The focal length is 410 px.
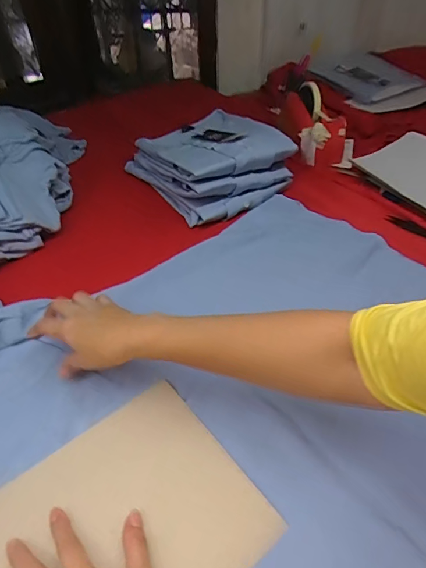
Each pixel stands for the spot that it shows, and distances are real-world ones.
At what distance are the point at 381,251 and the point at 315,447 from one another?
35.8 centimetres

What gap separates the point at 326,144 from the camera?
82.0 cm

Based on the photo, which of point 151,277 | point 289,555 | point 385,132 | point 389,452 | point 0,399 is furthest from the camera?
point 385,132

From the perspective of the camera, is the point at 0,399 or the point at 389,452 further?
the point at 0,399

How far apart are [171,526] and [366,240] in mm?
506

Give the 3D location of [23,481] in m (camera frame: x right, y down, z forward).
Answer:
(-0.190, 0.198, 0.407)

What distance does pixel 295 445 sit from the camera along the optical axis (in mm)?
423

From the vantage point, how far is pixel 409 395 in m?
0.290

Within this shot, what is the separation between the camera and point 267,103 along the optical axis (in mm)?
1089

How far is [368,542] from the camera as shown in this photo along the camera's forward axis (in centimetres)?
36.6

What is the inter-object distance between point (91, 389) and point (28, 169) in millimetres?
383

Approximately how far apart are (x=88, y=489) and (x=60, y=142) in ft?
2.451

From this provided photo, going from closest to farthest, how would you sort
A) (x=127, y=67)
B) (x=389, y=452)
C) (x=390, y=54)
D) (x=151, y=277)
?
(x=389, y=452)
(x=151, y=277)
(x=390, y=54)
(x=127, y=67)

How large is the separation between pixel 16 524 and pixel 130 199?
1.721ft

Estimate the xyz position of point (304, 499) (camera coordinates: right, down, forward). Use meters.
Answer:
(0.089, 0.209, 0.393)

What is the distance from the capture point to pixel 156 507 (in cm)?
38.3

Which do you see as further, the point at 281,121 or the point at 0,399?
the point at 281,121

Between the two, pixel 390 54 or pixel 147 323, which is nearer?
pixel 147 323

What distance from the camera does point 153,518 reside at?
377 millimetres

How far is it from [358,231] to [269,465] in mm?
424

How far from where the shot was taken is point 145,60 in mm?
1479

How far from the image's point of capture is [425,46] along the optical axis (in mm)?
1201

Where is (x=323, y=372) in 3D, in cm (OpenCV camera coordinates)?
(9.4, 7.5, 34.5)
